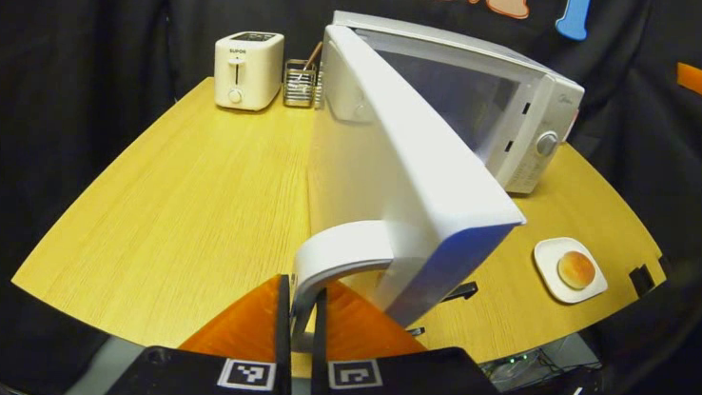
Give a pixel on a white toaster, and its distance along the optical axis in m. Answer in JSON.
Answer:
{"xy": [247, 69], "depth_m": 0.504}

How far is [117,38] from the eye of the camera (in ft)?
1.489

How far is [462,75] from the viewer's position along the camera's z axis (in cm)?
43.2

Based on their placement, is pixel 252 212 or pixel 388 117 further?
pixel 252 212

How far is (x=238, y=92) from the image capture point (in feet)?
1.758

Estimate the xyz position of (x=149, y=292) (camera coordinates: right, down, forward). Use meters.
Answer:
(-0.189, 0.117, 0.241)

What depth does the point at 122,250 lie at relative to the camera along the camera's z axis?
0.868ft

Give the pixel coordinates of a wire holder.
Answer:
[300,83]

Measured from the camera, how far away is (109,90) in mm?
501

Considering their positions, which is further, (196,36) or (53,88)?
(196,36)

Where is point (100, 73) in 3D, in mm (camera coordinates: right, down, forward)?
(-538, -283, 438)

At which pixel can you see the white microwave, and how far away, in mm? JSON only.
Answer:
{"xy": [515, 95], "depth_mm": 405}

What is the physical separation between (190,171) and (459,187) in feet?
1.335

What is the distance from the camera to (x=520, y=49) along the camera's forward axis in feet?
2.221

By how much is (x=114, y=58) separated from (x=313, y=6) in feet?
1.717

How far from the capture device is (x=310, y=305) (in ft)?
0.418

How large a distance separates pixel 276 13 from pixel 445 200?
2.576 feet

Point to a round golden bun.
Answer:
(575, 268)

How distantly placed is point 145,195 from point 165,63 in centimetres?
58.4

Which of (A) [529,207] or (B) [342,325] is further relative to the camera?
(A) [529,207]

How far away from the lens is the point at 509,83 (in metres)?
0.405
